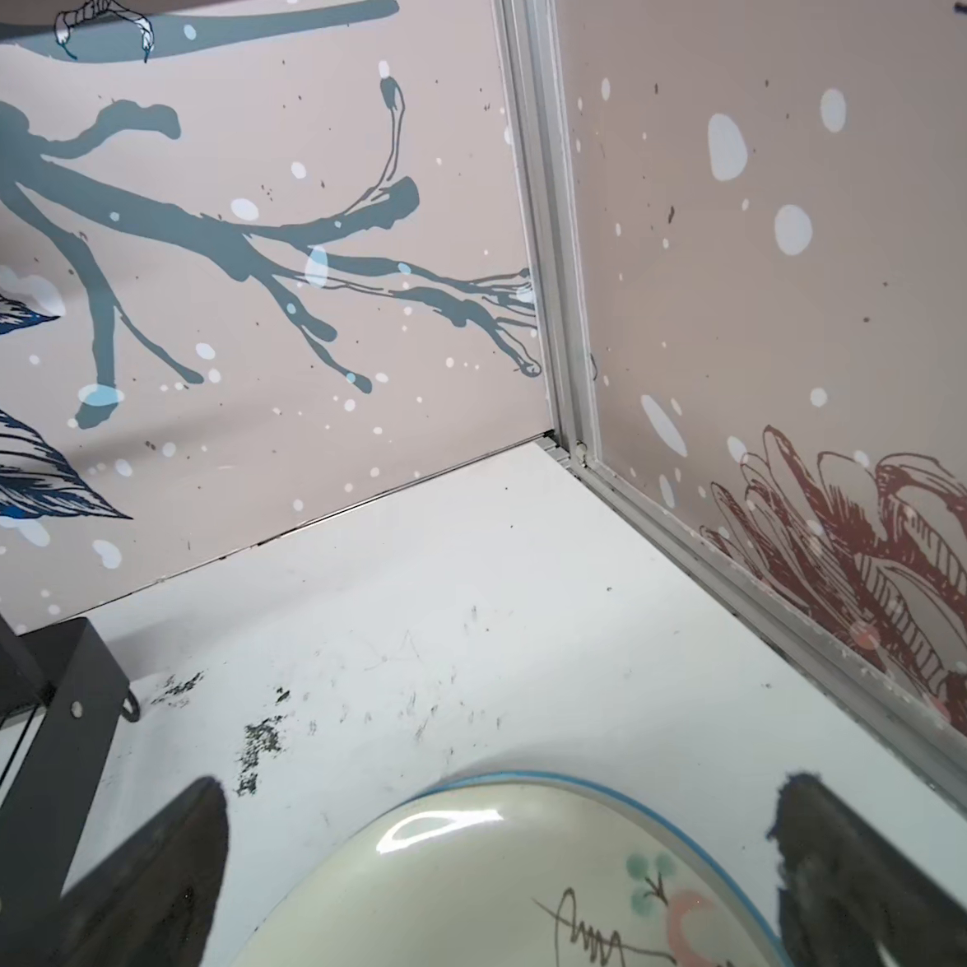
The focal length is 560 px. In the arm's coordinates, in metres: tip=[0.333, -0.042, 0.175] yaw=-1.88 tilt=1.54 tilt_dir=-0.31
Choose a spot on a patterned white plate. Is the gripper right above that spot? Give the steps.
Patterned white plate: pixel (488, 898)
Where the gripper would land: below the image
Gap right in the image ~ -0.030 m
Gap up in the image ~ 0.061 m
Image right, in the arm's axes = (cos(yaw), sin(yaw)) = (cos(-1.88), sin(-1.88)) = (-0.304, -0.953)
Image up, in the arm's axes = (-sin(yaw), cos(yaw)) = (0.953, -0.304)
Move = gap right * image right + gap up * image up = -0.030 * (-0.304, -0.953) + 0.061 * (0.953, -0.304) = (0.067, 0.010) m
Goal = tip + move = (0.333, -0.042) + (0.067, 0.010) = (0.400, -0.032) m
Distance to move = sqrt(0.067**2 + 0.010**2) = 0.068 m
Lined up (within 0.02 m)? 0.068 >= 0.02, so no
